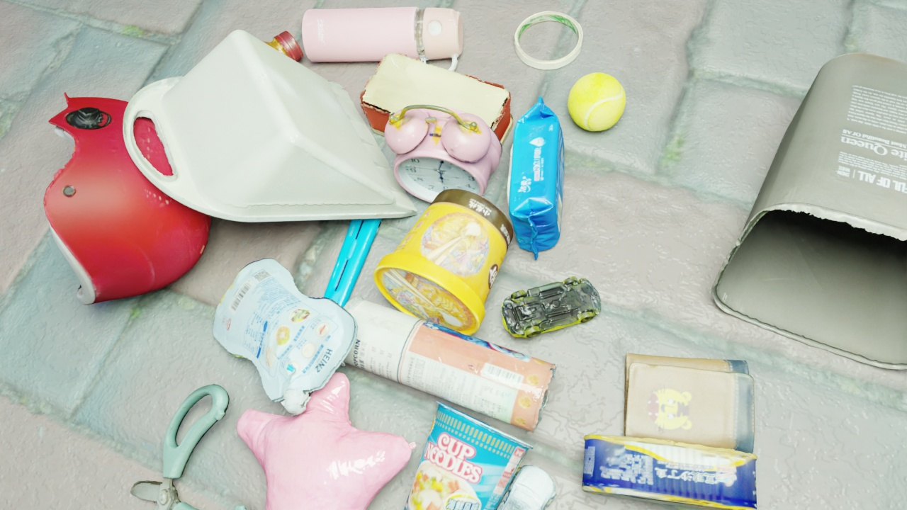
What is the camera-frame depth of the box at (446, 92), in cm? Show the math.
Opposite edges: (360, 96), (510, 110)
Actual size across the line of sight ~ 17.9 cm
Size in the image = sqrt((510 - 360)**2 + (110 - 96)**2) = 151 px
Focal length ~ 650 px
Depth = focal length * actual size / size in the image = 650 * 17.9 / 151 = 77.1 cm
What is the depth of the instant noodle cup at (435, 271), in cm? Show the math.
Opposite edges: (466, 191), (420, 319)
Actual size across the line of sight ~ 14.0 cm
Size in the image = sqrt((466 - 420)**2 + (319 - 191)**2) = 136 px
Depth = focal length * actual size / size in the image = 650 * 14.0 / 136 = 66.9 cm
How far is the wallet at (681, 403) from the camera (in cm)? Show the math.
Opposite edges: (625, 402), (753, 402)
Actual size across the line of sight ~ 12.2 cm
Size in the image = 753 - 625 = 128 px
Depth = focal length * actual size / size in the image = 650 * 12.2 / 128 = 62.0 cm
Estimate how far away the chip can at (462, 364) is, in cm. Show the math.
Opposite edges: (345, 309), (551, 379)
Actual size across the line of sight ~ 21.5 cm
Size in the image = sqrt((551 - 345)**2 + (379 - 309)**2) = 218 px
Depth = focal length * actual size / size in the image = 650 * 21.5 / 218 = 64.1 cm
